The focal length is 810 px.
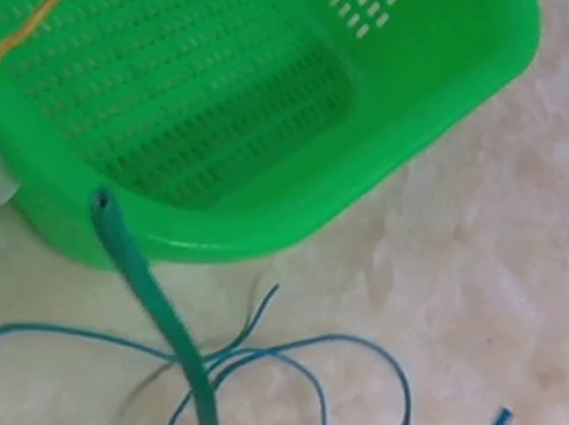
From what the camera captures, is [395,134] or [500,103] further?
[500,103]

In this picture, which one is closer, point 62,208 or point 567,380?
point 62,208

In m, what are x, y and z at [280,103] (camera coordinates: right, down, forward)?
(-0.002, -0.052, 0.395)

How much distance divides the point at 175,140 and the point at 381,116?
107 mm

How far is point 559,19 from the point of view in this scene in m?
0.556

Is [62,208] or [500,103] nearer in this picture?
[62,208]

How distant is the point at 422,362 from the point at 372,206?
80mm

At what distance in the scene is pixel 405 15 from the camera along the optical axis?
40.4 cm

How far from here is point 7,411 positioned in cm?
27.5

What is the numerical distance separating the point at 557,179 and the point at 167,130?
240mm

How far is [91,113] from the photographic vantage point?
34.4 cm

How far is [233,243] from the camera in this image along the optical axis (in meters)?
0.231

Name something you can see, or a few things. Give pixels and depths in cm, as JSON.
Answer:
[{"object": "green basket", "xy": [259, 3], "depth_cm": 42.1}]

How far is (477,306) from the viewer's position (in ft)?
1.296

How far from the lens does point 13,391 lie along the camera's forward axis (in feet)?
0.914

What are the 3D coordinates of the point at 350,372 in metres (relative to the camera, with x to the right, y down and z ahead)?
(0.028, 0.069, 0.344)

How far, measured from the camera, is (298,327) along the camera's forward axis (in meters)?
0.344
